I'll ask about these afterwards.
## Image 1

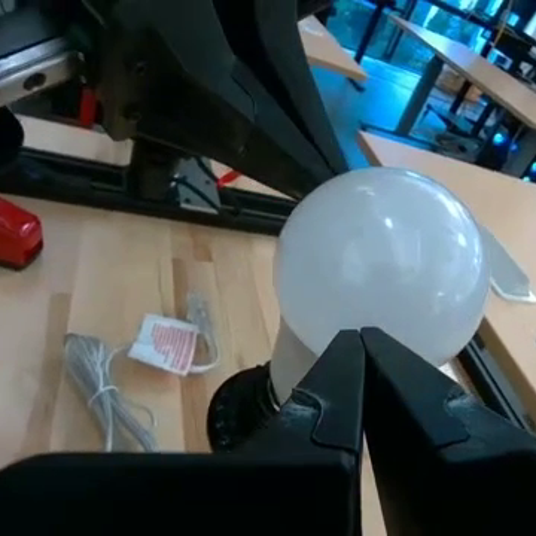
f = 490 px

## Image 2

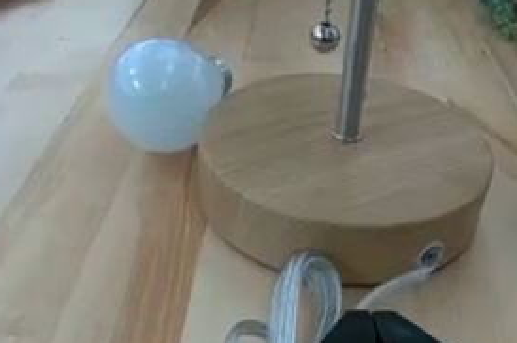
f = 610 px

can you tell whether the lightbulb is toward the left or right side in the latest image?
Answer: Left
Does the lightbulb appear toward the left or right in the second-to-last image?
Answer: Right
